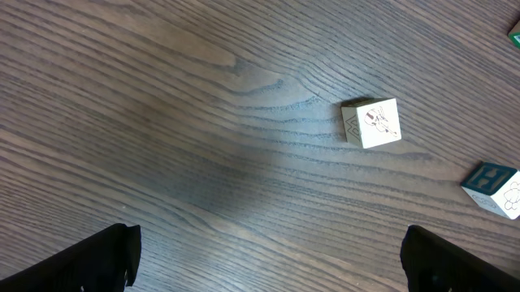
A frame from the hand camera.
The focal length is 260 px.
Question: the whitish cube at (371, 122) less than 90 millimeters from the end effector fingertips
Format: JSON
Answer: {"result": false}

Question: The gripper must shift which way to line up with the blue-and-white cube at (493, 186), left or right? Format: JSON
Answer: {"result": "right"}

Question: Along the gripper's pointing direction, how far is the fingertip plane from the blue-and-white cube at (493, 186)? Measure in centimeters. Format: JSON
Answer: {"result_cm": 10.6}

